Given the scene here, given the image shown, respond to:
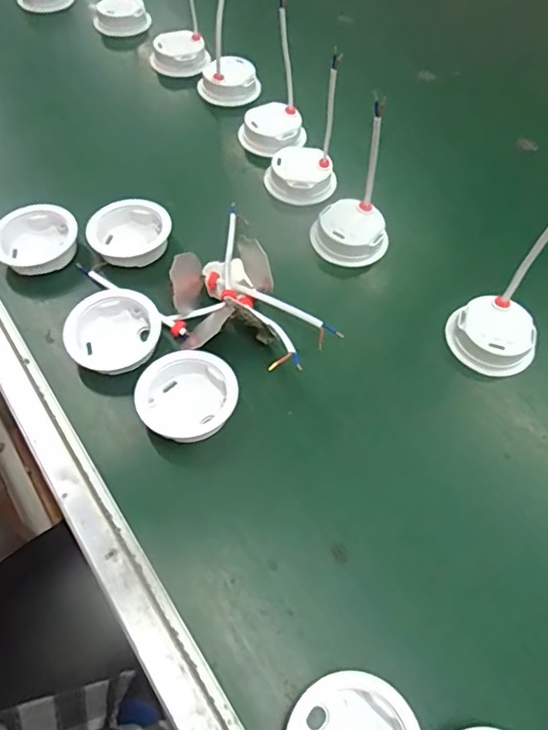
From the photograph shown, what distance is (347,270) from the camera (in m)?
0.52

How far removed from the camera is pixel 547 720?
33.4 cm

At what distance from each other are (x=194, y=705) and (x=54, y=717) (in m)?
0.22

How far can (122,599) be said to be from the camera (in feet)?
1.10

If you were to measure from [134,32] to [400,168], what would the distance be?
1.286 feet

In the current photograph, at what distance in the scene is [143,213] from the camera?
514 millimetres

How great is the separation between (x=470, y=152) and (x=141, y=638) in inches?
24.58

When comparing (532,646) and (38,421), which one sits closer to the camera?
(532,646)

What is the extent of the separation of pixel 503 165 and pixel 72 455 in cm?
57.9

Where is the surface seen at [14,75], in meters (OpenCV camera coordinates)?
(-0.305, -0.341, 0.642)

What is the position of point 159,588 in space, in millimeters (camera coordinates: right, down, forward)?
(-74, 144, 352)

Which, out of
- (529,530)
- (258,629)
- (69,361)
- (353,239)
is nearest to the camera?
(258,629)

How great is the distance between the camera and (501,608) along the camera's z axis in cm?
37.1

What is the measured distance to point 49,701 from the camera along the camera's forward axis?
1.499ft

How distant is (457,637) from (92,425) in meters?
0.29

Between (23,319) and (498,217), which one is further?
(498,217)

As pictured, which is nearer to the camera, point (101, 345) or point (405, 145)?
point (101, 345)

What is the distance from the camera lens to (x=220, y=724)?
305 millimetres

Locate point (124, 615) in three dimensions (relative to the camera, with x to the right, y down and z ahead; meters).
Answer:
(-0.090, 0.151, 0.329)

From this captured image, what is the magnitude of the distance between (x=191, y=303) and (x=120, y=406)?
0.364 feet

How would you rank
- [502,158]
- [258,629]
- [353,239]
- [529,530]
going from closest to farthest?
[258,629] < [529,530] < [353,239] < [502,158]

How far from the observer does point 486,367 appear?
0.44m

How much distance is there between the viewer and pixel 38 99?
61.2cm
